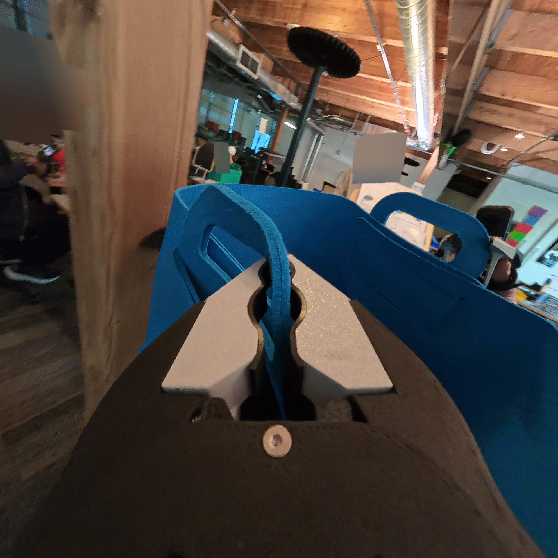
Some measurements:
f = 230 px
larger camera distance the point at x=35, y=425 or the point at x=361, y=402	The point at x=35, y=425.
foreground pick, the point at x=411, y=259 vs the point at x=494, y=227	The point at x=411, y=259.
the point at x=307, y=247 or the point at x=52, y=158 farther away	The point at x=52, y=158.
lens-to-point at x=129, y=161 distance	428 millimeters.
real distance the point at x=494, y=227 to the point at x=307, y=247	304 millimeters.
